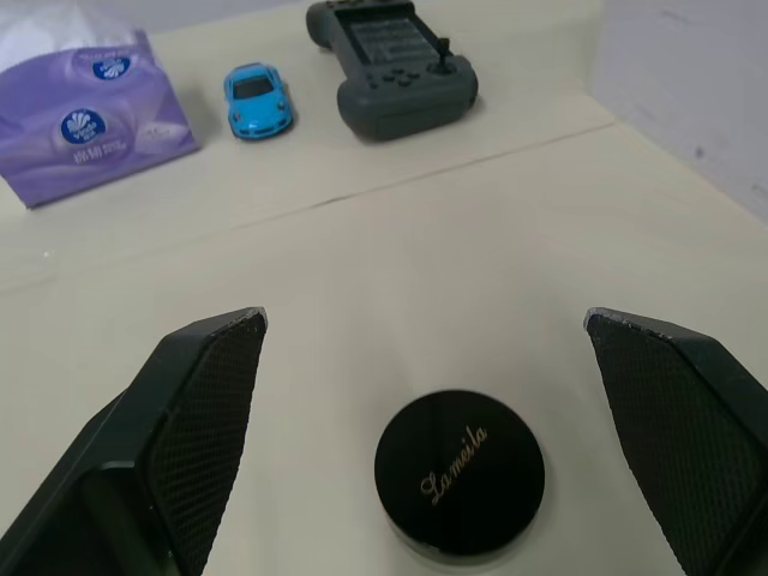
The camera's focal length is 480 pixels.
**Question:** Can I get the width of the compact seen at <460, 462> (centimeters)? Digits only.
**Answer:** 4.7

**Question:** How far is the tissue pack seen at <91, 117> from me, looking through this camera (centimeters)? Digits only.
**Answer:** 30.3

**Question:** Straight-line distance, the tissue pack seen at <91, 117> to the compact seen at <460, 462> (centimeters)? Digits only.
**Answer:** 31.1

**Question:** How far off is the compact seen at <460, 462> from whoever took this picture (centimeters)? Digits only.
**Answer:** 14.0

